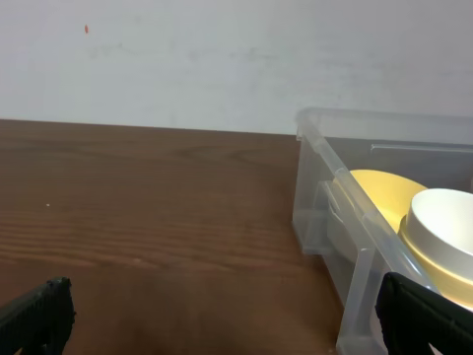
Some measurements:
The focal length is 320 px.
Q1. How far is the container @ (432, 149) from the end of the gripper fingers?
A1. Roughly 15.3 in.

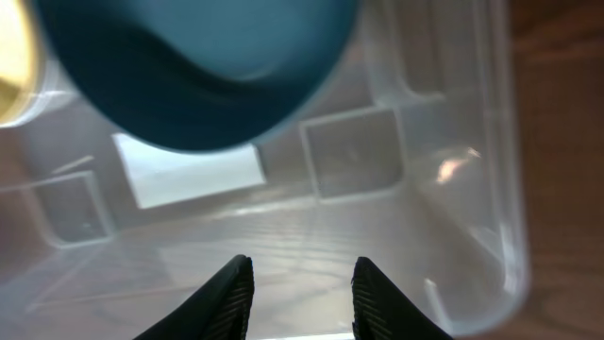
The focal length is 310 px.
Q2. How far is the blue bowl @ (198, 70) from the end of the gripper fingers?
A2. Roughly 6.6 in.

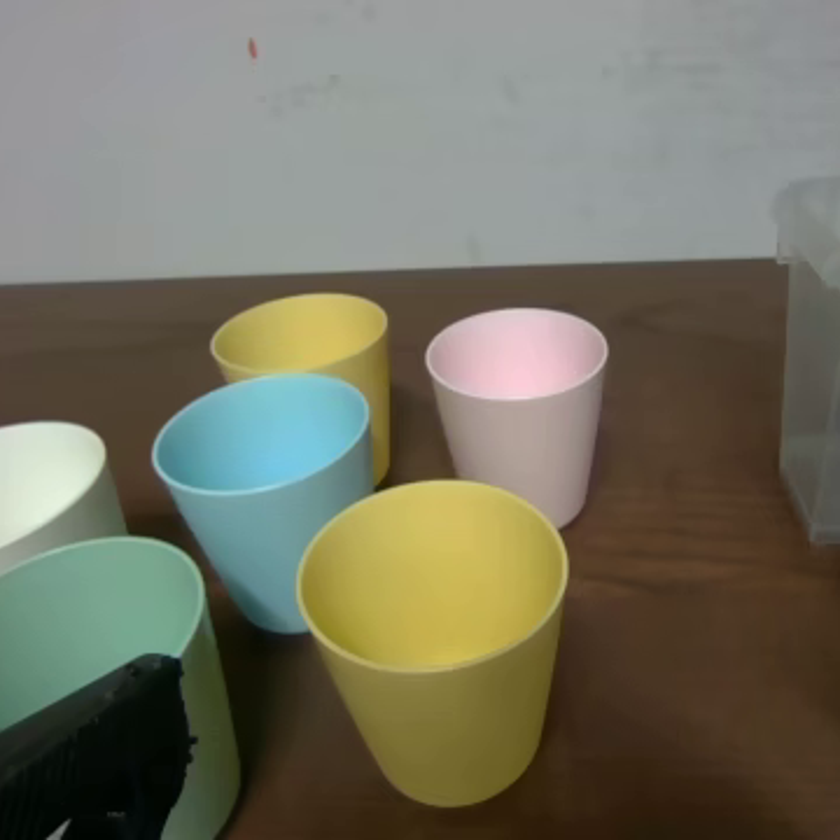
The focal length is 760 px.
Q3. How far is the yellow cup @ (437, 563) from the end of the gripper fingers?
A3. Roughly 6.4 in.

